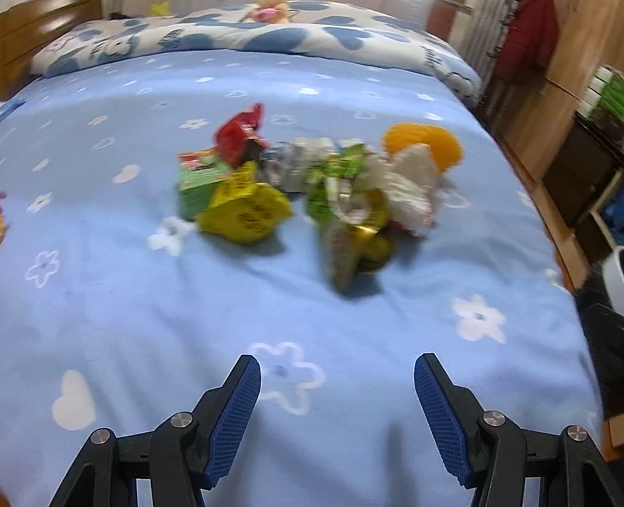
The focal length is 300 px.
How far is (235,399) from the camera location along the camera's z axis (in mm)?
90

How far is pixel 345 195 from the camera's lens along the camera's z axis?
214 mm

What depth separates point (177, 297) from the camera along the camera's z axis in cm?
19.7

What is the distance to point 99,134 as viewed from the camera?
0.41m

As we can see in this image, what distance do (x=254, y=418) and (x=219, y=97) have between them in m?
0.55

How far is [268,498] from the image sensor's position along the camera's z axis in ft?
0.39

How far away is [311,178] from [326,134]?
0.17 meters

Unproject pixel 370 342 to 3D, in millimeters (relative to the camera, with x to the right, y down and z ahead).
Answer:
(36, 54, 180)

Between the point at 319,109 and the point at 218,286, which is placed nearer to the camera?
the point at 218,286

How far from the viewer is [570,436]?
0.05 metres

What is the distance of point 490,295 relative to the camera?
21.0cm

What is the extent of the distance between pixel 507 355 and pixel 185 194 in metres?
0.28

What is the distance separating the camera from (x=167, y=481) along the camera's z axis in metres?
0.05

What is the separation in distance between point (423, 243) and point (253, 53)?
874 mm

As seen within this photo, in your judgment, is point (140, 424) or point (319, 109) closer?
point (140, 424)

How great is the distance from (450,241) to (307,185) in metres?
0.14

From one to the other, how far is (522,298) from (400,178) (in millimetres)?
145

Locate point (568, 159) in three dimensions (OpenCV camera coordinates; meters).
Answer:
(1.297, -0.535, 1.112)

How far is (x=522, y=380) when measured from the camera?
6.36 inches

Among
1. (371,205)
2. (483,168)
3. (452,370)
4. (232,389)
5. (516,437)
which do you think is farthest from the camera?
(483,168)

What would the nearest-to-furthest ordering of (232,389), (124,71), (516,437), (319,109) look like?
(516,437)
(232,389)
(319,109)
(124,71)

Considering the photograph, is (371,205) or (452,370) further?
(371,205)

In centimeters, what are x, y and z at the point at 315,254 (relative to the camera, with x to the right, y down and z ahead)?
(0.3, 0.1, 23.3)
